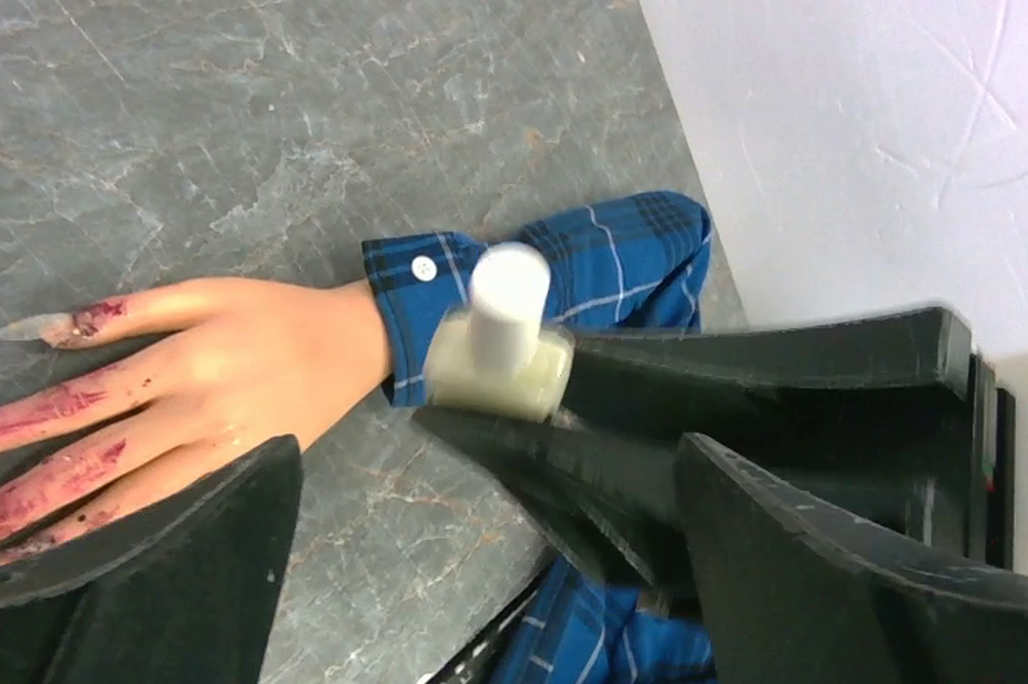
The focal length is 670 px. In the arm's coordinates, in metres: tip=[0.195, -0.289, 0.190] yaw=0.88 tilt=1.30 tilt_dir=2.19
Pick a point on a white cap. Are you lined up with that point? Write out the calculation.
White cap: at (513, 272)
Where the gripper would land if lowered vertically: (193, 513)
Gap right in the picture ≈ -0.015 m (measured parallel to the ground, though from here the point appears right of the landing spot)
Gap up in the picture ≈ 0.032 m
Picture right, in the arm's axes = (cos(yaw), sin(yaw)) = (cos(0.88), sin(0.88)) = (0.637, 0.771)
Picture up, in the arm's axes = (-sin(yaw), cos(yaw)) = (-0.771, 0.637)
Move = gap right * picture right + gap up * picture up = -0.015 * (0.637, 0.771) + 0.032 * (-0.771, 0.637) = (-0.034, 0.009) m
Goal = tip + move = (0.195, -0.289) + (-0.034, 0.009) = (0.161, -0.280) m
Distance to move = sqrt((-0.034)^2 + 0.009^2) = 0.035 m
Lined up (within 0.02 m)? 0.035 >= 0.02, so no
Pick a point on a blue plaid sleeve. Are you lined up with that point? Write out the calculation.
Blue plaid sleeve: at (625, 246)
Where the gripper would land if lowered vertically: (193, 513)
Gap right in the picture ≈ 0.243 m
Gap up in the picture ≈ 0.191 m
Picture right, in the arm's axes = (cos(yaw), sin(yaw)) = (cos(0.88), sin(0.88)) = (0.637, 0.771)
Picture up, in the arm's axes = (-sin(yaw), cos(yaw)) = (-0.771, 0.637)
Move = gap right * picture right + gap up * picture up = 0.243 * (0.637, 0.771) + 0.191 * (-0.771, 0.637) = (0.008, 0.309) m
Goal = tip + move = (0.195, -0.289) + (0.008, 0.309) = (0.203, 0.020) m
Distance to move = sqrt(0.008^2 + 0.309^2) = 0.309 m
Lined up (within 0.02 m)? 0.309 >= 0.02, so no
